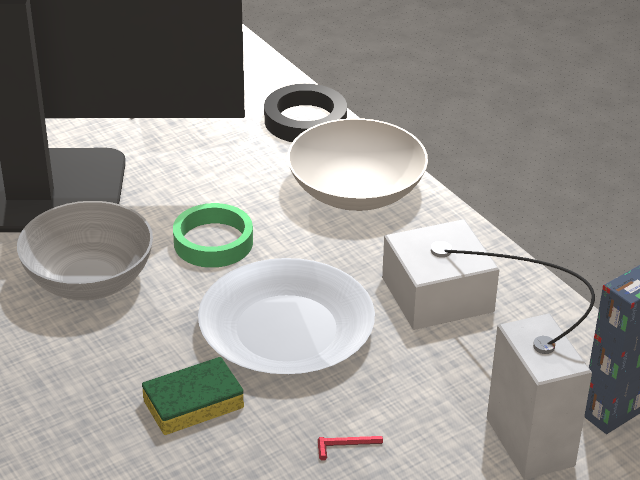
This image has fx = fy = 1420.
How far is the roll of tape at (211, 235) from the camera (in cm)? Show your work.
Actual size ≈ 9.3 cm
Edge pixels: (173, 235), (252, 235)
Apparent size = 252 - 173 = 79 px
Distance from the camera = focal length * actual size / apparent size = 1420 * 9.3 / 79 = 167.2 cm
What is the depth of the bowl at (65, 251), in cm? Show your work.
Actual size ≈ 14.9 cm
Edge pixels: (17, 251), (150, 251)
Apparent size = 150 - 17 = 133 px
Distance from the camera = focal length * actual size / apparent size = 1420 * 14.9 / 133 = 159.1 cm
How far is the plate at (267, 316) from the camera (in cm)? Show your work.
Actual size ≈ 19.3 cm
Edge pixels: (198, 316), (374, 316)
Apparent size = 374 - 198 = 176 px
Distance from the camera = focal length * actual size / apparent size = 1420 * 19.3 / 176 = 155.7 cm
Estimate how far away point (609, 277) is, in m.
2.688
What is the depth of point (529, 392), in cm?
134.2
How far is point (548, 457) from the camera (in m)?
1.391
